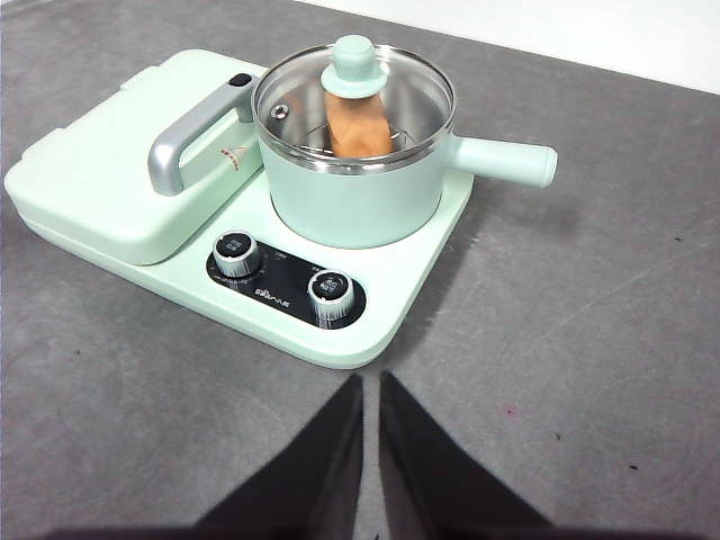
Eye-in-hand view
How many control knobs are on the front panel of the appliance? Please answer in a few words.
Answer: Two control knobs.
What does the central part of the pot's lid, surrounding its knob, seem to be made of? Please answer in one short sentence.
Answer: It seems to be made of clear glass.
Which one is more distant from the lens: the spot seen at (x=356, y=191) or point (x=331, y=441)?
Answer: the spot seen at (x=356, y=191)
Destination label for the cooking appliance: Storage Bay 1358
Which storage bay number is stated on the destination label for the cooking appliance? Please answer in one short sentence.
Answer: The stated storage bay number is 1358.
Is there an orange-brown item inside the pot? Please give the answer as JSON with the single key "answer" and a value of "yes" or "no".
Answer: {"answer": "yes"}
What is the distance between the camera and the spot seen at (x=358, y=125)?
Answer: around 0.390 m
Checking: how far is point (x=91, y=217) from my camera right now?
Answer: around 0.393 m
